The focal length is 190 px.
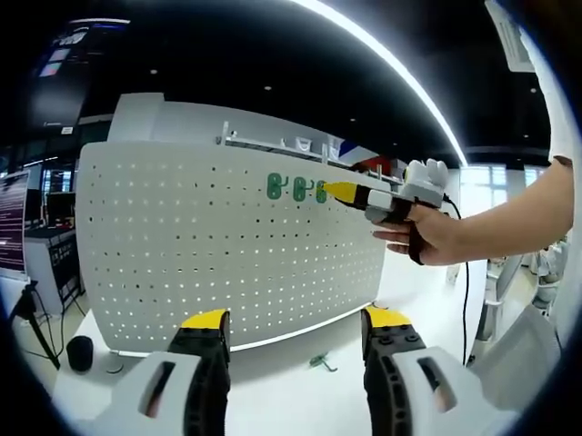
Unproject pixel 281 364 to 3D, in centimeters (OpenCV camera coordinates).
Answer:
(-2.2, 26.2, 28.1)

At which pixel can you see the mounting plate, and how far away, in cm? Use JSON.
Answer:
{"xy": [227, 245], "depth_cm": 28.8}

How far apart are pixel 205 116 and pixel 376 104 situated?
266.6cm

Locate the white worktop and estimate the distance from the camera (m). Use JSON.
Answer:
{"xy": [291, 381], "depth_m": 0.238}

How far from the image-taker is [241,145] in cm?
227.1

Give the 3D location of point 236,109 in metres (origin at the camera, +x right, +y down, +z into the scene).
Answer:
(-0.900, -1.778, 2.587)

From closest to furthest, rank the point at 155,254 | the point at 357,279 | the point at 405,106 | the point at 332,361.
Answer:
the point at 155,254, the point at 332,361, the point at 357,279, the point at 405,106

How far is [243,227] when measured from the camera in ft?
0.982

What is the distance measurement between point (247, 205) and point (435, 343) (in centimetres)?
50.4

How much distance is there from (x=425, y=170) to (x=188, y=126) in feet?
9.655

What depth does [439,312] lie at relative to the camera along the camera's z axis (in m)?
0.409

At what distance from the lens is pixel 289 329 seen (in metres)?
0.370

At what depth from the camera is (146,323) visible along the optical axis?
21.7 cm

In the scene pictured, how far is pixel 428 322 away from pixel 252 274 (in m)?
0.484

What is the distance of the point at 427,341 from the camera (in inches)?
11.73

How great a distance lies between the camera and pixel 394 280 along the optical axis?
71.8 centimetres

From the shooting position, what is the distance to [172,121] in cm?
209.4

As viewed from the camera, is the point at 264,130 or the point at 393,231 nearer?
the point at 393,231

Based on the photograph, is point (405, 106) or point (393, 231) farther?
point (405, 106)
